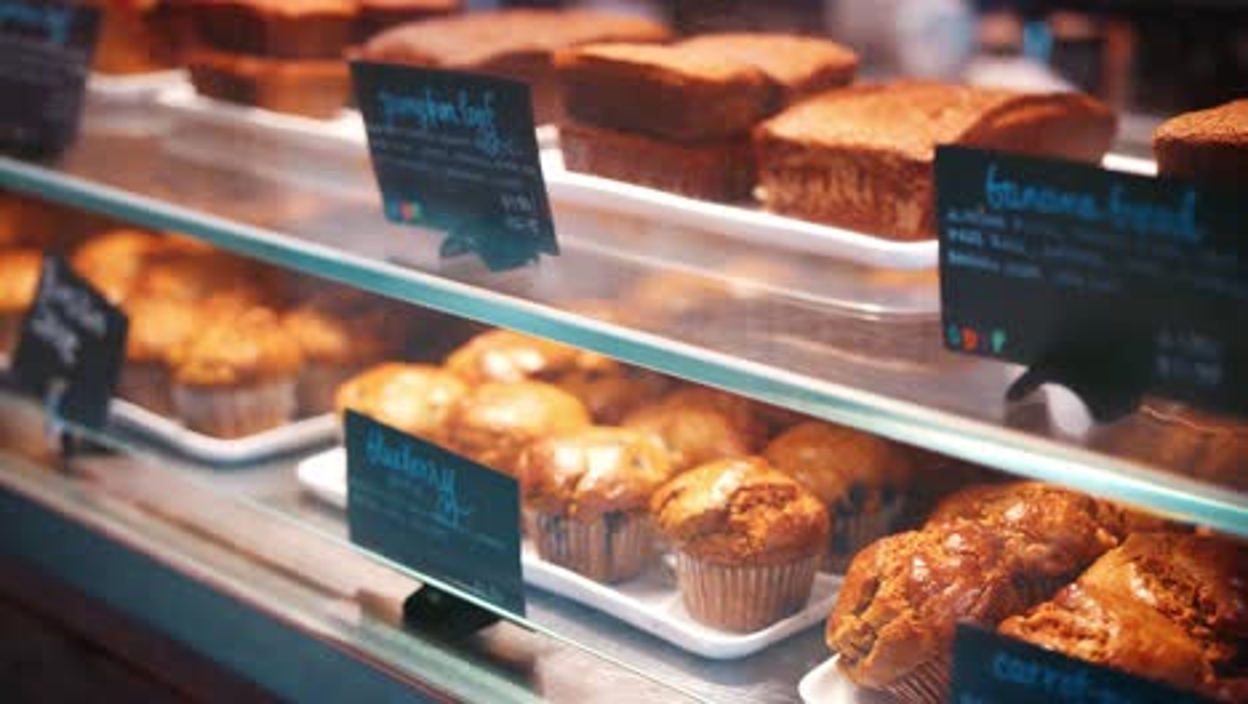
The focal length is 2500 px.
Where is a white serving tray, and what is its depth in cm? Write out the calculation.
Position in the image: (612, 598)
Edges: (302, 481), (820, 620)
Size in the image = √((820 − 302)² + (620 − 481)²) = 536 px
True size ≈ 25.4 cm
Depth = focal length × true size ÷ size in the image = 2500 × 25.4 ÷ 536 = 118.5 cm
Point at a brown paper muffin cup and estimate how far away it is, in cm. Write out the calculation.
Position in the image: (745, 590)
Edges: (681, 593), (809, 590)
Size in the image = √((809 − 681)² + (593 − 590)²) = 128 px
True size ≈ 5.9 cm
Depth = focal length × true size ÷ size in the image = 2500 × 5.9 ÷ 128 = 115.2 cm
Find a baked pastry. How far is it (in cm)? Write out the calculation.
Position in the image: (902, 142)
Edges: (761, 174), (1110, 113)
Size in the image = √((1110 − 761)² + (174 − 113)²) = 354 px
True size ≈ 16.5 cm
Depth = focal length × true size ÷ size in the image = 2500 × 16.5 ÷ 354 = 116.5 cm
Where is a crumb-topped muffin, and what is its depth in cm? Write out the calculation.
Position in the image: (742, 542)
Edges: (697, 470), (788, 614)
Size in the image = √((788 − 697)² + (614 − 470)²) = 170 px
True size ≈ 7.8 cm
Depth = focal length × true size ÷ size in the image = 2500 × 7.8 ÷ 170 = 114.7 cm
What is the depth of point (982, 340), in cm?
97.1
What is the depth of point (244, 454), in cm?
139.6
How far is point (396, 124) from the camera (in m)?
1.18
